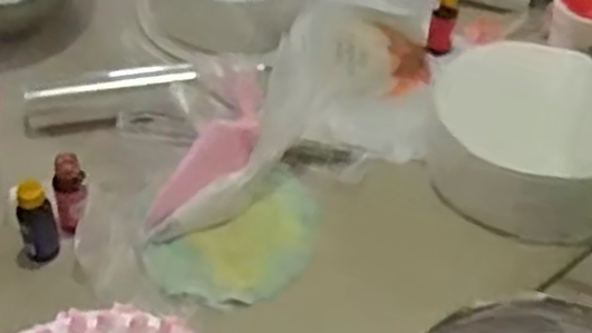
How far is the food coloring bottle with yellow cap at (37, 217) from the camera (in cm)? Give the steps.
Edge pixels: (28, 179), (45, 264)
True size: about 7.7 cm
Apparent size = sqrt((45 - 28)^2 + (264 - 179)^2) = 87 px
Focal length: about 840 px
Depth = focal length * true size / apparent size = 840 * 7.7 / 87 = 74.3 cm
